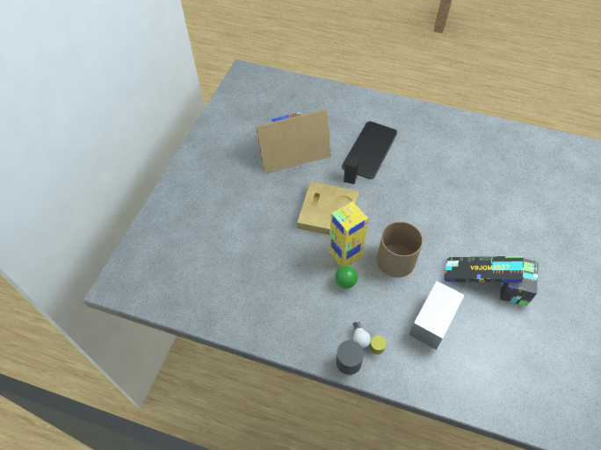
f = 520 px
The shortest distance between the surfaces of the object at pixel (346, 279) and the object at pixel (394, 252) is 0.053 m.
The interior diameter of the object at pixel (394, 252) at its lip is 0.072 m.
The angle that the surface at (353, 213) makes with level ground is 0 deg.
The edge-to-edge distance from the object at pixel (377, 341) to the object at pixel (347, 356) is 0.022 m.
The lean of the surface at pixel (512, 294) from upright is 0 deg.
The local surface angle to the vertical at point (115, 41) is 0 deg.
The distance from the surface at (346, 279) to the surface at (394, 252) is 0.132 m.
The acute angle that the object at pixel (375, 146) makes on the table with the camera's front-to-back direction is 28 deg.
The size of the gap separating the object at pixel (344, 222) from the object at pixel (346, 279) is 0.008 m.
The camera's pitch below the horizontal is 56 deg.
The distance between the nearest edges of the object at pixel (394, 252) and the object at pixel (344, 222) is 0.029 m.
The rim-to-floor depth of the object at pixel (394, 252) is 0.079 m.
